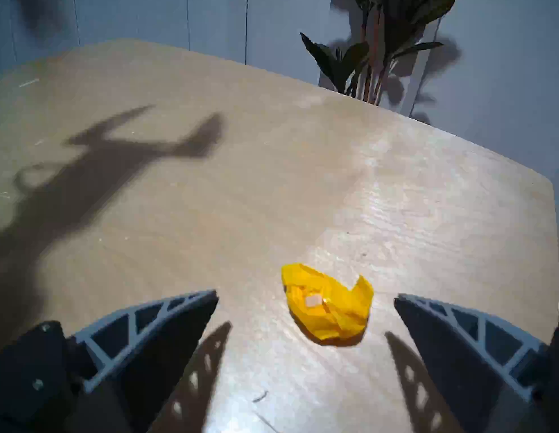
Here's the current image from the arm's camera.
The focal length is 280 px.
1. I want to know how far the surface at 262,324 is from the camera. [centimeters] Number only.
13.9
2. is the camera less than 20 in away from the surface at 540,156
no
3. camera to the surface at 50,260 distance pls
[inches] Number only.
6.4
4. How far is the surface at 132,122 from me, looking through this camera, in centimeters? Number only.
31.5
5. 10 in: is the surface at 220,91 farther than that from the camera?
yes
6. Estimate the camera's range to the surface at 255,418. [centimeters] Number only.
10.6
